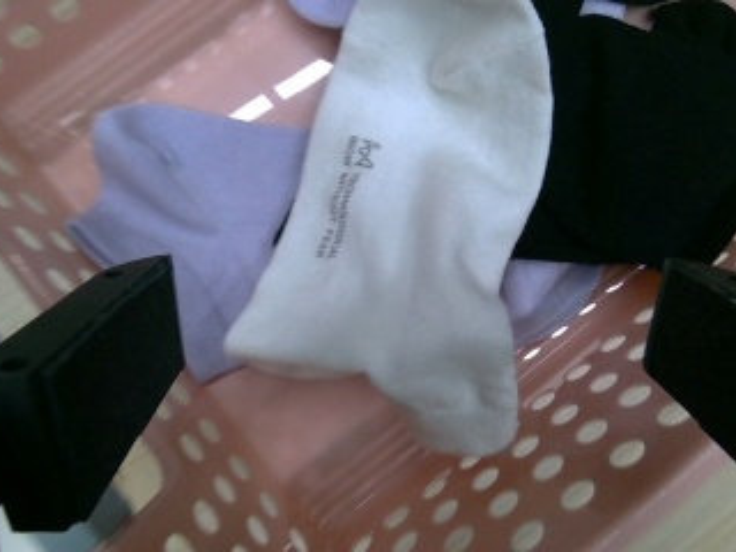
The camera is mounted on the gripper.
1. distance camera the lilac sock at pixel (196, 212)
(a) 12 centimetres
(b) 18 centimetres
(b)
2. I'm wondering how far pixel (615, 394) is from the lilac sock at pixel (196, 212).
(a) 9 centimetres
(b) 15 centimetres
(b)
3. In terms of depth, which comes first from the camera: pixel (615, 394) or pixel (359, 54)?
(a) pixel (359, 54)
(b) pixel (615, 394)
(b)
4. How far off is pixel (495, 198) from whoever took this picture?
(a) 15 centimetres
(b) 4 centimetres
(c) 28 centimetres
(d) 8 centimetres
(a)
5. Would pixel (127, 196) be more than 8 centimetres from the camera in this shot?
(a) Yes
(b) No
(a)
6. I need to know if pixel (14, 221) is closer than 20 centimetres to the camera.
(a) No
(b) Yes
(b)
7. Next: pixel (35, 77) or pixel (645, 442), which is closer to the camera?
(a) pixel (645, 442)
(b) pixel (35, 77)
(a)
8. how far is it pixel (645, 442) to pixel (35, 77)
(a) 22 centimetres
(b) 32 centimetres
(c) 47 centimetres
(a)
